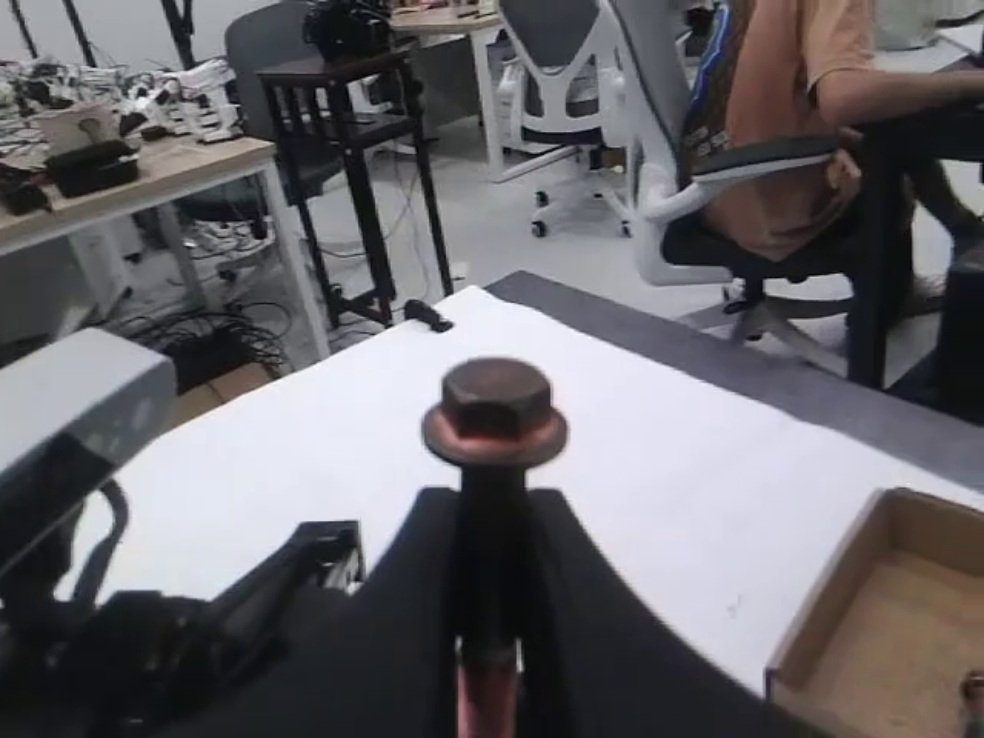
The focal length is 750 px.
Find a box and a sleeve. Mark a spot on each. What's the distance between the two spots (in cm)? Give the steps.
Box: at (877, 654), depth ≈ 39.7 cm
Sleeve: at (838, 26), depth ≈ 129.6 cm
Offset across the image ≈ 79.4 cm
Depth offset = 129.6 − 39.7 = 89.9 cm
Total distance = √(offset across the image² + depth offset²) = √(79.4² + 89.9²) = 119.9 cm
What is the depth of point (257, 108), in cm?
232.2
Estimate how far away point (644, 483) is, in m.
0.545
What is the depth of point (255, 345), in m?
2.160
